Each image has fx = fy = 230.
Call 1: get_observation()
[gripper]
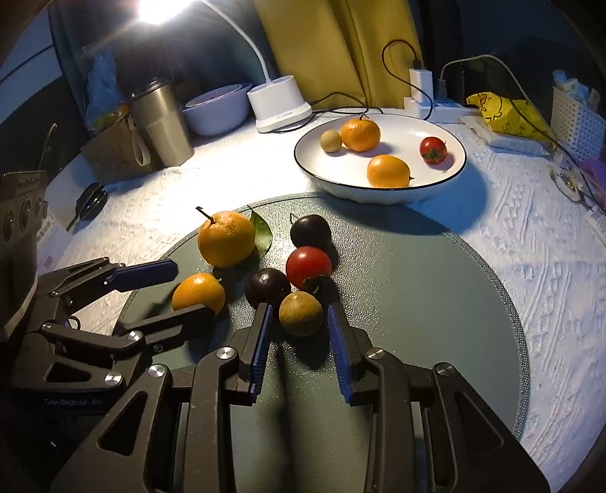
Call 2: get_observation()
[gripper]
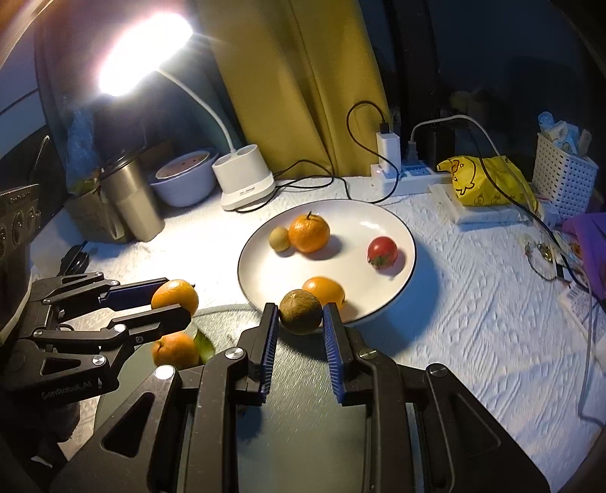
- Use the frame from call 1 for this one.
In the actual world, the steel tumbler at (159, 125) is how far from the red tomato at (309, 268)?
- About 35.3 cm apart.
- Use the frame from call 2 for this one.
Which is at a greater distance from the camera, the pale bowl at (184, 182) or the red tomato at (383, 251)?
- The pale bowl, it's more distant.
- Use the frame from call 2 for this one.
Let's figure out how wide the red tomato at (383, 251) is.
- Best guess: 3.1 cm.
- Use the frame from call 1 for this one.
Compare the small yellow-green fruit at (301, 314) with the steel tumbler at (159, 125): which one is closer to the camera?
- Closer: the small yellow-green fruit
